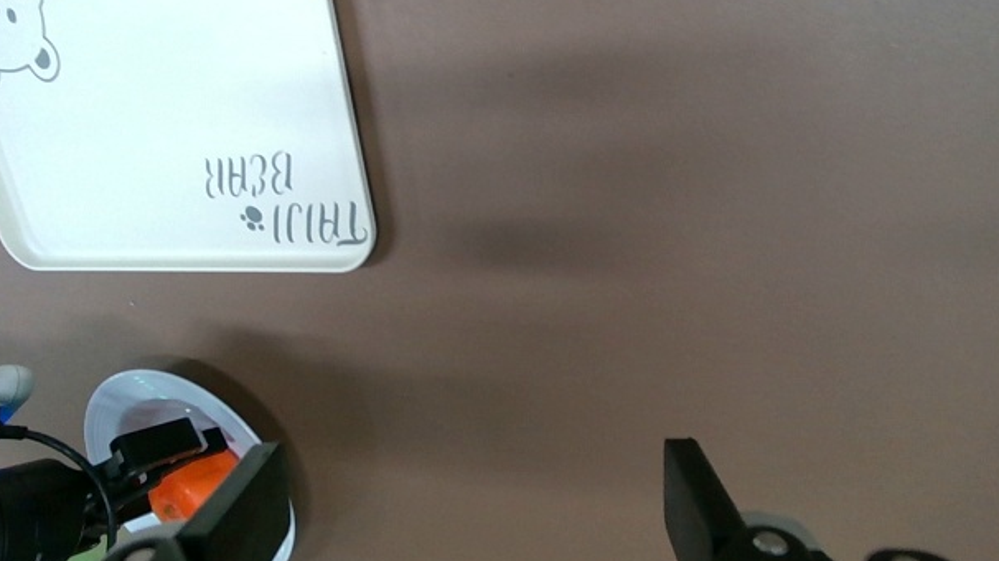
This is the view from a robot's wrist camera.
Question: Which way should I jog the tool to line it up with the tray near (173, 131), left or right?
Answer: Left

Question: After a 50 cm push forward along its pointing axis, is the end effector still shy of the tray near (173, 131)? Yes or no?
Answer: No

